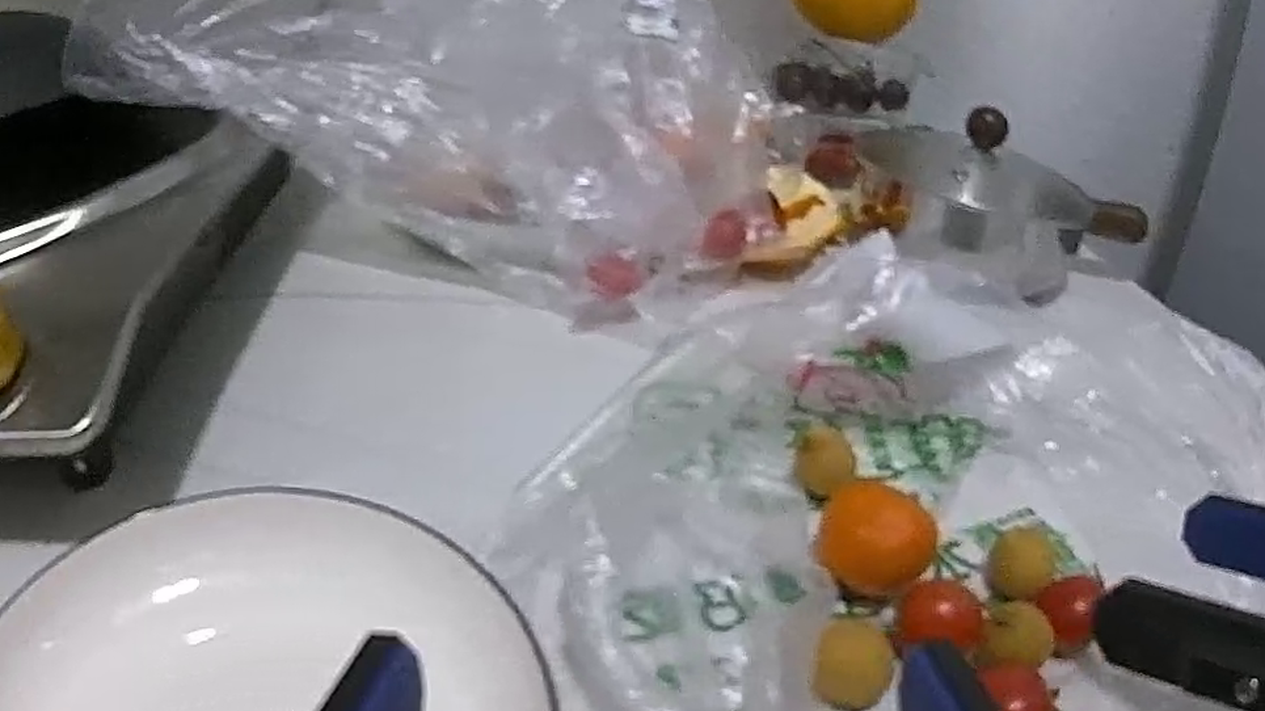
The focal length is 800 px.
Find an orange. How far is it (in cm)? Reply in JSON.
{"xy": [880, 541], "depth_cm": 24.4}
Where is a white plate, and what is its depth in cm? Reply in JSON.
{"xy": [202, 625], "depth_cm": 21.4}
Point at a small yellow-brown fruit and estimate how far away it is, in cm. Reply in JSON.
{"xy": [857, 660], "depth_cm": 21.5}
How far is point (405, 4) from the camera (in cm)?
30.1
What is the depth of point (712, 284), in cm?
42.2
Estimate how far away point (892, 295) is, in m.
0.292
